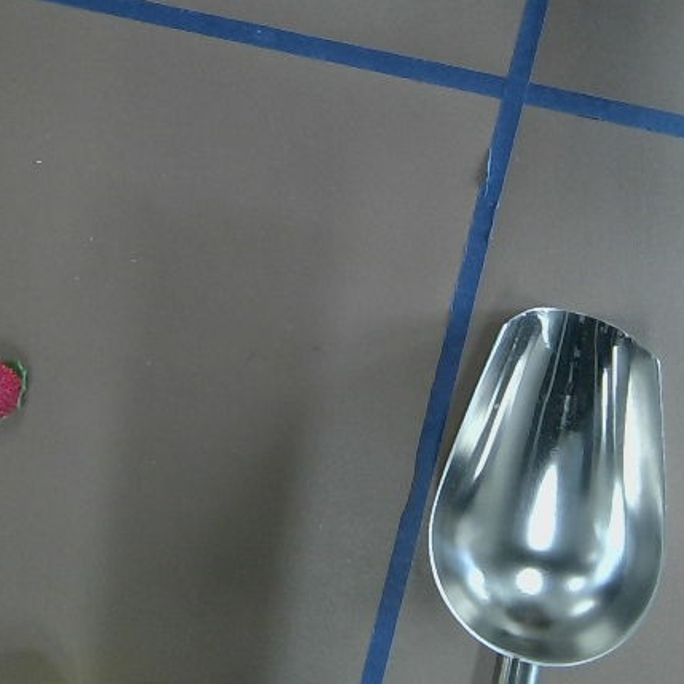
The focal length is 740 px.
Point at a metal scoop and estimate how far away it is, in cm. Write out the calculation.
Pixel: (549, 501)
Opposite edges: (436, 495), (664, 495)
Size in pixels = 664 - 436 = 228 px
Actual size ≈ 10.0 cm
Depth = focal length * actual size / size in pixels = 740 * 10.0 / 228 = 32.5 cm
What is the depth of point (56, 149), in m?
0.355
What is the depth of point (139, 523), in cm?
35.8
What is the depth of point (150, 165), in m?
0.352
